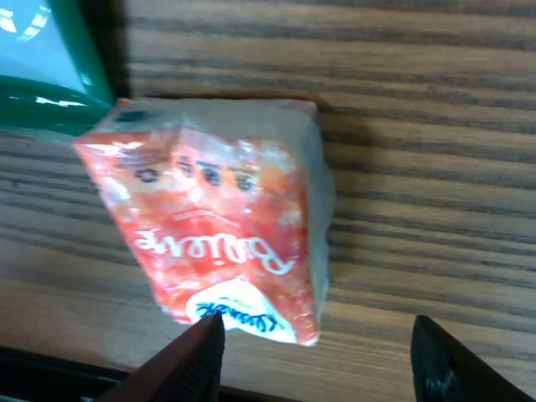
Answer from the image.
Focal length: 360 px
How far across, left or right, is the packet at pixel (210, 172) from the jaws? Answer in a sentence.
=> The TCP must translate sideways to align with the packet at pixel (210, 172), by 2.3 cm left.
